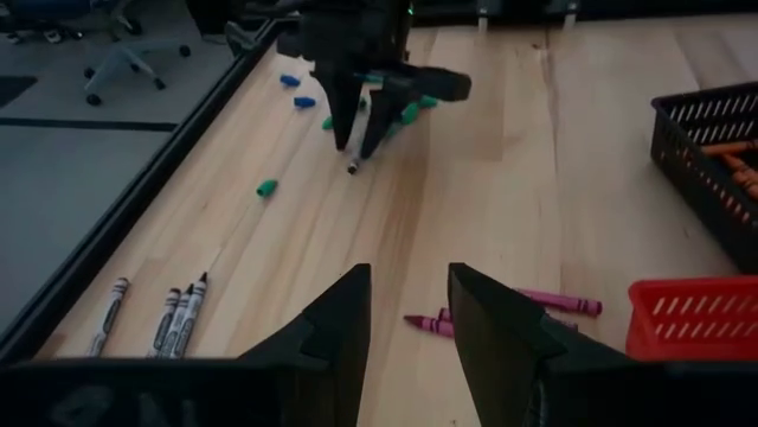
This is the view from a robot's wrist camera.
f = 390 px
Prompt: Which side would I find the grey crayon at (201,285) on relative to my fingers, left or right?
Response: Left, that's it.

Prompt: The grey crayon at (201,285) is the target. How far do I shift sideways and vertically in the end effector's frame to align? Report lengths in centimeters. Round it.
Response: Move the gripper 16 centimeters to the left and 10 centimeters down.

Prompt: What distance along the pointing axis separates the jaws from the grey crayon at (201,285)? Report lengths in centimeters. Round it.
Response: It's 17 centimeters.

